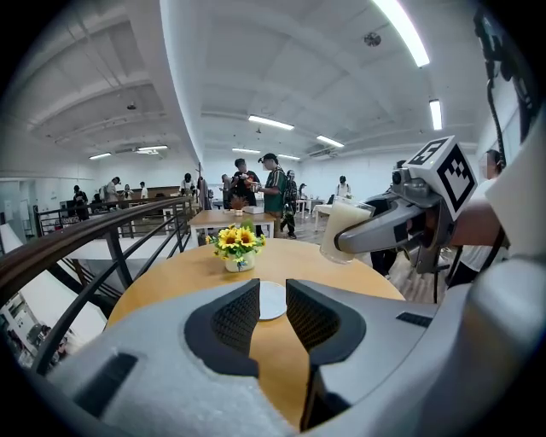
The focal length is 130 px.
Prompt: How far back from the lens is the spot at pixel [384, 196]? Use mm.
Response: It's about 150 mm away.

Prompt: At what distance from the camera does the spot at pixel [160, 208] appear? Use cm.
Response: 98.3 cm or so.

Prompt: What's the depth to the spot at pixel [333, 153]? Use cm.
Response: Looks like 514.9 cm.

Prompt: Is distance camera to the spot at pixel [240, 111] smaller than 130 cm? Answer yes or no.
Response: no

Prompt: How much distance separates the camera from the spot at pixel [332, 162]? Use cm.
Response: The depth is 557.0 cm.

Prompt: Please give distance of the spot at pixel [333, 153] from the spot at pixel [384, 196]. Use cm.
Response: Roughly 629.2 cm.

